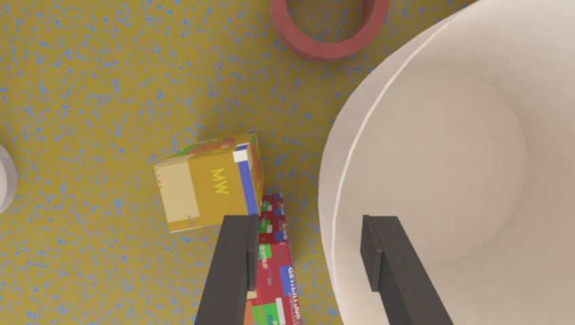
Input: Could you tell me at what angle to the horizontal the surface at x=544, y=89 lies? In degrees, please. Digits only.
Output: 79
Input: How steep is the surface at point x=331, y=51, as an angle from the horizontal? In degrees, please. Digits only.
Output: 0
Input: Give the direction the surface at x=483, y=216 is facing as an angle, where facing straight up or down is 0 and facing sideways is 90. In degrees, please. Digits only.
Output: 0
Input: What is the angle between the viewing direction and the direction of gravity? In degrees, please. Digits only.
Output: 8
